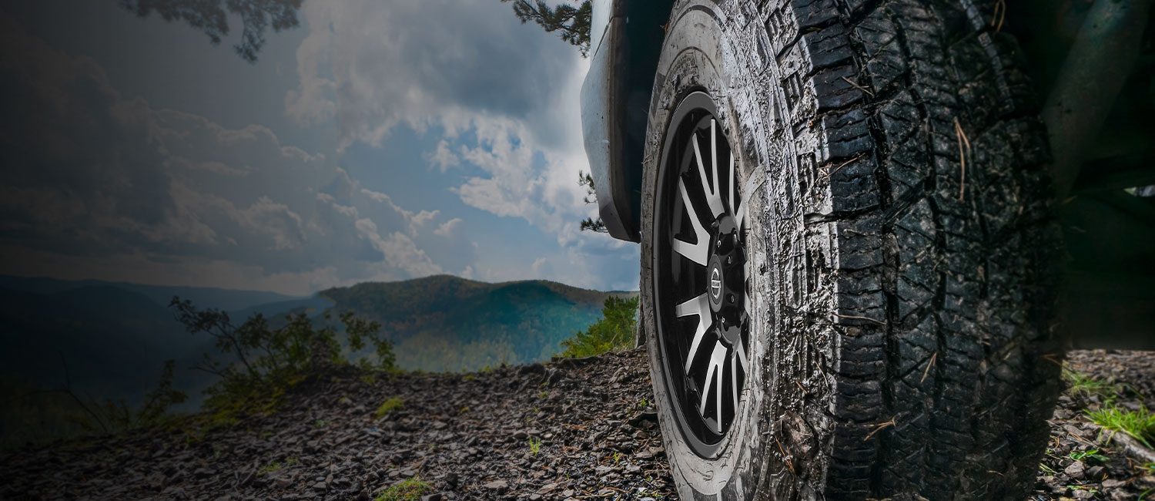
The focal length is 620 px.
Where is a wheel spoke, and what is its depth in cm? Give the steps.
Position in the image: (706, 180)
Edges: (711, 120), (716, 216)
Size in pixels = sqrt((716 - 711)^2 + (216 - 120)^2) = 96 px
True size ≈ 14.1 cm
Depth = focal length * true size / size in pixels = 620 * 14.1 / 96 = 91.1 cm
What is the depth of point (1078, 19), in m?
0.547
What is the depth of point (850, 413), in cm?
53.4
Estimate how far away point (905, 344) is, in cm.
53.1
